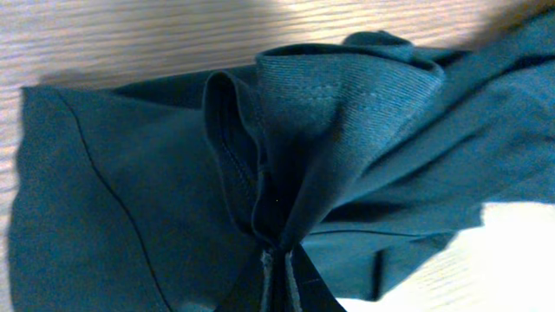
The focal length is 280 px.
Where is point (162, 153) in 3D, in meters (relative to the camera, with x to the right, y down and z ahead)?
(-0.082, -0.002, 0.196)

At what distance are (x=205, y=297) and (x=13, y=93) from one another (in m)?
0.184

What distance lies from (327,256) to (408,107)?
144 millimetres

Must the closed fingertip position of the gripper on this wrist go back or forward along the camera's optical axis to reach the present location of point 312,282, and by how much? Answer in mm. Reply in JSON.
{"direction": "back", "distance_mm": 30}

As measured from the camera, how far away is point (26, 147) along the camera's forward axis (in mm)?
180

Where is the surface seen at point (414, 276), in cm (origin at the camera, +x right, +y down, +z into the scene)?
(11.7, 10.5, 24.4)

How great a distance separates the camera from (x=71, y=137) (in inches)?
7.30

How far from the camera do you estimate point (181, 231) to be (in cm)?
19.4

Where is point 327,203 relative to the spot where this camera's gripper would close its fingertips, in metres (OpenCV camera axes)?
(0.019, -0.016, 0.011)

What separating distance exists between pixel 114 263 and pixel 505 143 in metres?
0.332

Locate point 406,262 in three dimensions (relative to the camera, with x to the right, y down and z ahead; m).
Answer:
(0.107, 0.090, 0.236)

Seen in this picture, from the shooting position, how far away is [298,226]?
0.328 ft

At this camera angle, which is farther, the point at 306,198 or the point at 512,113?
the point at 512,113

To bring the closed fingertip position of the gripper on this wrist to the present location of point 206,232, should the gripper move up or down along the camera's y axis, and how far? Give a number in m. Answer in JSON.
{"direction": "down", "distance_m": 0.020}

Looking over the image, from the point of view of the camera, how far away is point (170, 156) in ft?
0.648

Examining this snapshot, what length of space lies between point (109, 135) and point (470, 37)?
1.088 ft

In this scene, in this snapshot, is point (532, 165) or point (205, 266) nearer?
point (205, 266)

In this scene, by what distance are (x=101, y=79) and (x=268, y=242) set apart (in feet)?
0.577

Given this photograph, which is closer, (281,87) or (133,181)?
(281,87)

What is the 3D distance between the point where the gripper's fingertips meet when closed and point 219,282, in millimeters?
122

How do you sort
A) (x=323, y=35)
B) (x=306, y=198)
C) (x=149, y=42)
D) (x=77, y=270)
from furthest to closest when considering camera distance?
(x=323, y=35) > (x=149, y=42) > (x=77, y=270) > (x=306, y=198)

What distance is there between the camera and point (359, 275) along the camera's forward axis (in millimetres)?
229

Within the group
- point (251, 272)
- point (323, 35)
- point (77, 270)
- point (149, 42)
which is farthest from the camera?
point (323, 35)

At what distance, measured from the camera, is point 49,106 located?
0.602ft

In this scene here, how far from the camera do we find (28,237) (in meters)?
0.176

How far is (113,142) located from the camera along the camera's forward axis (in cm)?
19.0

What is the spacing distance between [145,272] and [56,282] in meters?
0.053
